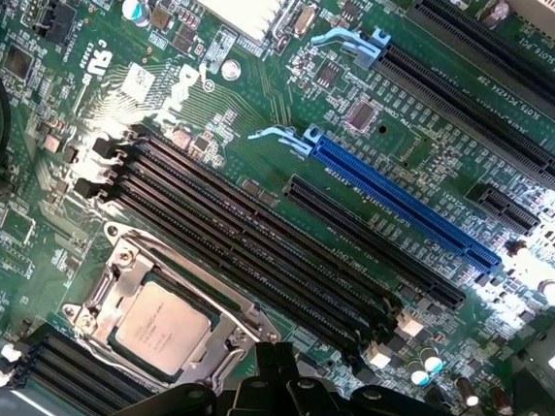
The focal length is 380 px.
**Suppose you trimmed away the right half of the picture. Would most of the metal-framed socket remain?
a. yes
b. no**
a

**If I push the metal-framed socket from its right side, will it move toward the centre or away from the centre of the photo?
a. away from the centre
b. toward the centre**
a

